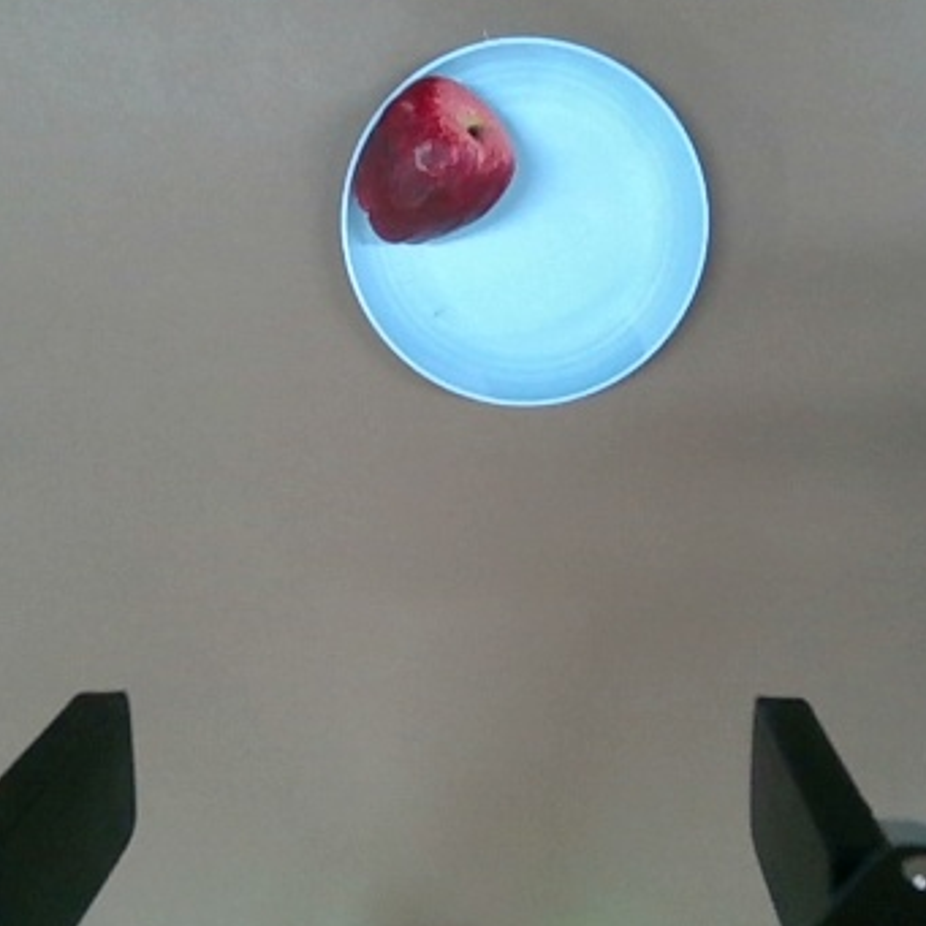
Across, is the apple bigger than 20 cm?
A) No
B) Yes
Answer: A
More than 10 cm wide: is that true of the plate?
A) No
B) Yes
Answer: B
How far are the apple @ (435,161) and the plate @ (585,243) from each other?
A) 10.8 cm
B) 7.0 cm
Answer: A
